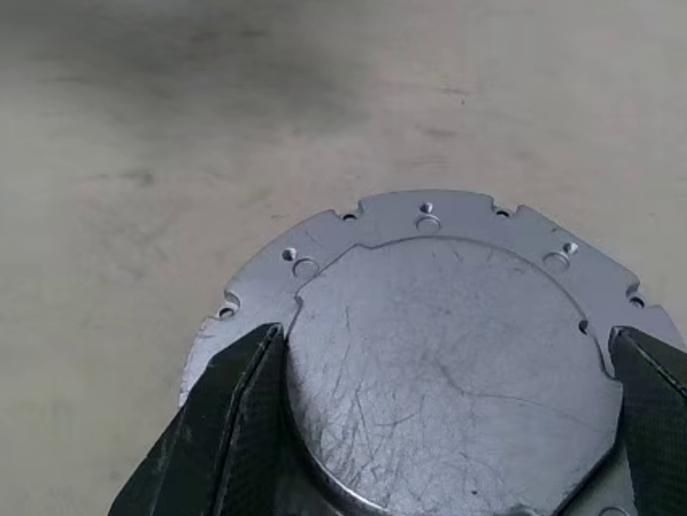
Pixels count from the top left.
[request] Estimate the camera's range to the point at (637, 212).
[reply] 16.5 centimetres.
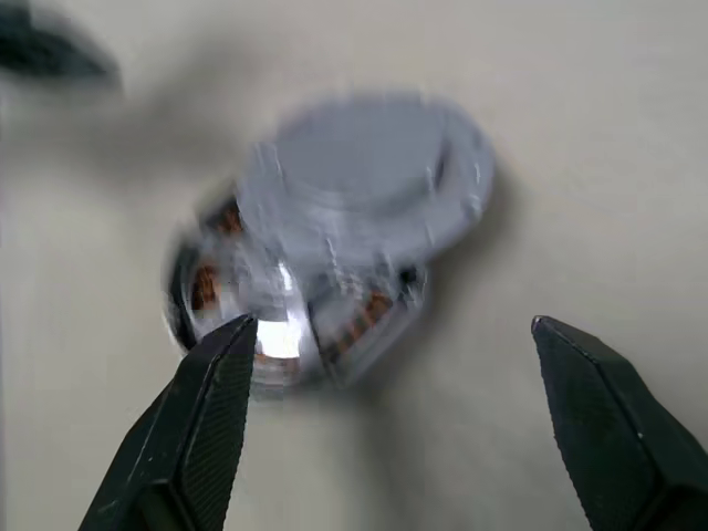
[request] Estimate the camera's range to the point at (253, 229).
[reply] 14.8 centimetres.
